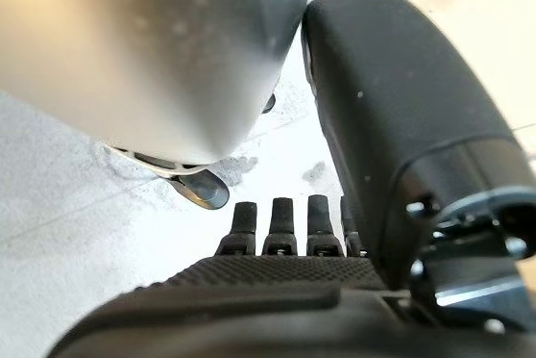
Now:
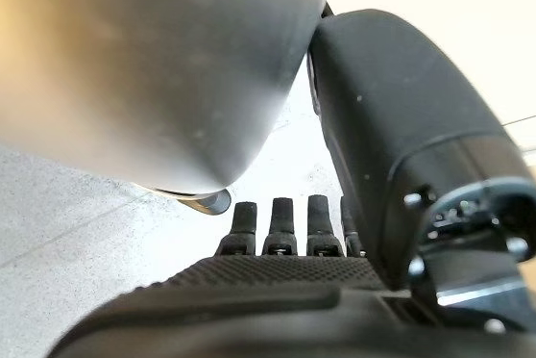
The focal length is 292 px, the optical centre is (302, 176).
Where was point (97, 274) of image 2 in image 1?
[90, 260]
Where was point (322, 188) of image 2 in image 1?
[322, 187]
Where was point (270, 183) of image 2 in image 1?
[270, 182]
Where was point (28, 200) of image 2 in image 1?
[27, 181]
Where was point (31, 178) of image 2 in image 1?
[31, 159]
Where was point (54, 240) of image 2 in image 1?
[49, 222]
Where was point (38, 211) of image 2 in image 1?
[36, 192]
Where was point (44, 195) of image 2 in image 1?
[43, 177]
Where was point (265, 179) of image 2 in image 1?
[265, 175]
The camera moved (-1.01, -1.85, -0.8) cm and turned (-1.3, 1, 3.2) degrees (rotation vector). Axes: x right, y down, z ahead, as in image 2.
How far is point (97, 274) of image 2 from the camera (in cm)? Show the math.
In image 1: (90, 260)
Lens distortion: small
With the camera's turn undone = (90, 260) rotated by (1.3, -1, -3.2) degrees = (88, 266)
Disparity in x = 88 - 97 = -9 px, too small to triangulate
Depth by eye ≈ 55.0 cm
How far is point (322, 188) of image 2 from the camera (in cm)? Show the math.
In image 1: (322, 187)
Lens distortion: small
With the camera's turn undone = (322, 187) rotated by (1.3, -1, -3.2) degrees = (317, 179)
Disparity in y = 179 - 188 = -9 px, too small to triangulate
Depth by eye ≈ 65.0 cm
